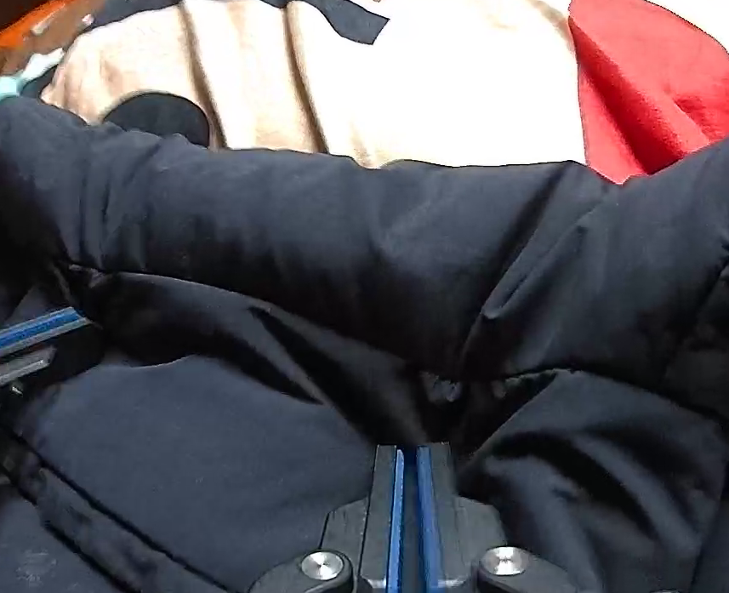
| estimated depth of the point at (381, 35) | 256 millimetres |
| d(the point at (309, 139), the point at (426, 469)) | 163 millimetres |
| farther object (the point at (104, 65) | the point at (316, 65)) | the point at (104, 65) |
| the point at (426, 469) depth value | 103 millimetres |
